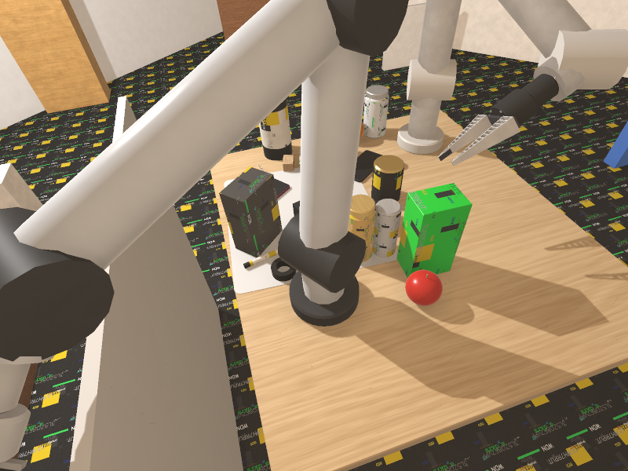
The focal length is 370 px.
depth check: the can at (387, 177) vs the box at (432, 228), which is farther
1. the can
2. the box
1. the can
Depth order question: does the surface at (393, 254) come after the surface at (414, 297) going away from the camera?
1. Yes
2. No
1. Yes
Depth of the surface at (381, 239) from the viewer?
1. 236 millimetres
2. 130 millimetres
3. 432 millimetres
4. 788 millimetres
4. 788 millimetres
